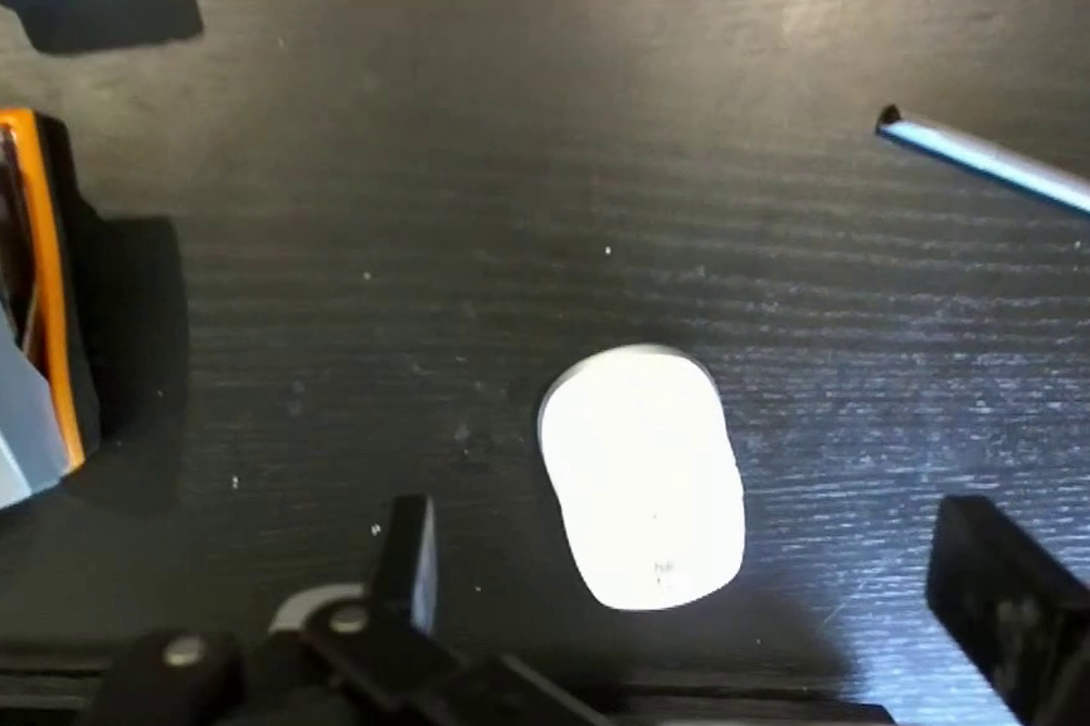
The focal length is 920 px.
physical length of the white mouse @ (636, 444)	9.3cm
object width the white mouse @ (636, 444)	6.1cm
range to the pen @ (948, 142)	29.5cm
